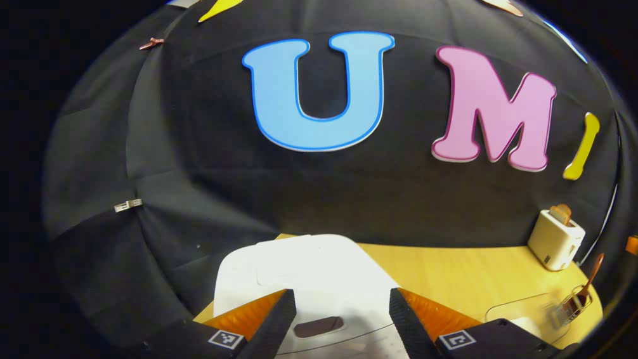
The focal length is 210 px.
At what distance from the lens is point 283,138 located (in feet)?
1.441

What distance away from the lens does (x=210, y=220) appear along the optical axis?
633 mm

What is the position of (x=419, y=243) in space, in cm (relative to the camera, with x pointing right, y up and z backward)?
(29.9, -21.5, -52.4)

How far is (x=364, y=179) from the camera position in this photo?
45.8 centimetres

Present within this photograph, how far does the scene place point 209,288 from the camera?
2.060 ft

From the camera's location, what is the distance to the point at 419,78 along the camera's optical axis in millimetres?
319

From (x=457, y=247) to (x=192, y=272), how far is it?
0.952 meters

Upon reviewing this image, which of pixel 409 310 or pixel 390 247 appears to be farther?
pixel 390 247

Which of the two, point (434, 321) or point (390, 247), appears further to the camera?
point (390, 247)

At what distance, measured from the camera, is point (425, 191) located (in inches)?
17.05

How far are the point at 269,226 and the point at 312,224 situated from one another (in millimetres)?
162

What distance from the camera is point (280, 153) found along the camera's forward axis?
1.553ft

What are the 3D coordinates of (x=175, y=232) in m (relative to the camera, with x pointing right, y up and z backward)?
(-0.523, -0.190, -0.575)

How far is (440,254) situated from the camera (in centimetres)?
48.3

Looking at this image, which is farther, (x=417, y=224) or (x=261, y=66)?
(x=417, y=224)

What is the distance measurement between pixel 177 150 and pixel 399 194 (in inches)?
26.82

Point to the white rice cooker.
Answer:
[312, 285]

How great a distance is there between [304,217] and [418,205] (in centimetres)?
32.4
